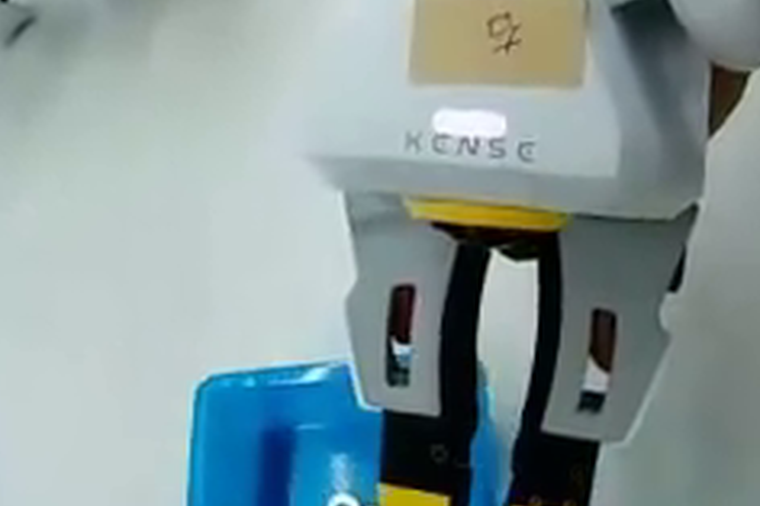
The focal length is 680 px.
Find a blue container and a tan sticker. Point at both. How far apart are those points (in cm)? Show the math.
Blue container: at (281, 439), depth ≈ 29.7 cm
Tan sticker: at (487, 37), depth ≈ 9.6 cm
Gap in the image plane ≈ 15.5 cm
Depth gap = 29.7 − 9.6 = 20.1 cm
Total distance = √(gap in the image plane² + depth gap²) = √(15.5² + 20.1²) = 25.4 cm
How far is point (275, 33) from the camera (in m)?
0.480
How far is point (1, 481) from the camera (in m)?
0.297
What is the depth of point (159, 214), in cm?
39.2
